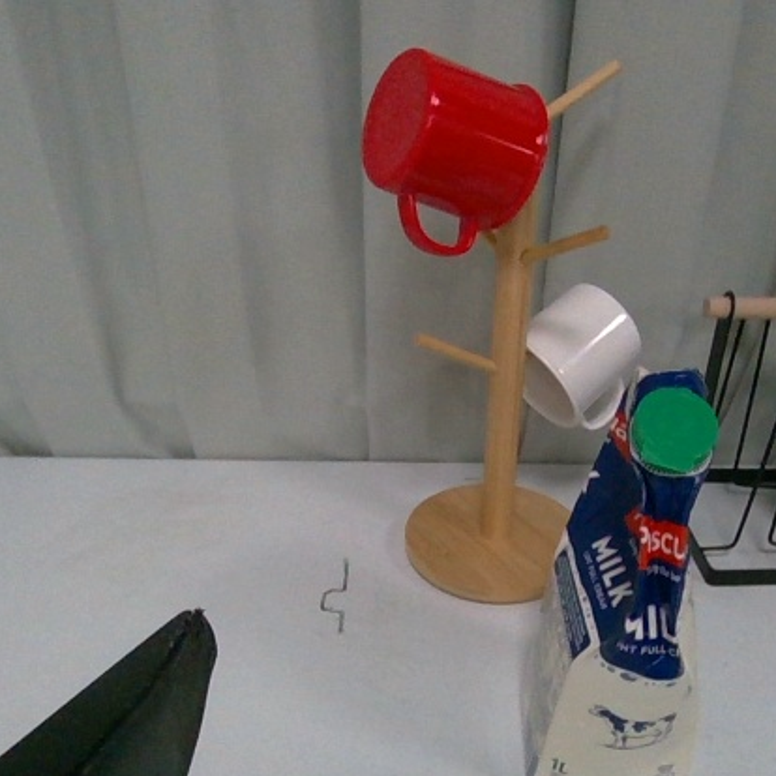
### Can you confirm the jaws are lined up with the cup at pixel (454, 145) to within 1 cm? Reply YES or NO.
NO

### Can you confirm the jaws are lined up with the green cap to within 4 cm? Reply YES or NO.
NO

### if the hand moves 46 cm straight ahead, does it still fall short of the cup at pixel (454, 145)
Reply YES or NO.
NO

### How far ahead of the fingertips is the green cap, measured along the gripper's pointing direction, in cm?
~16.1 cm

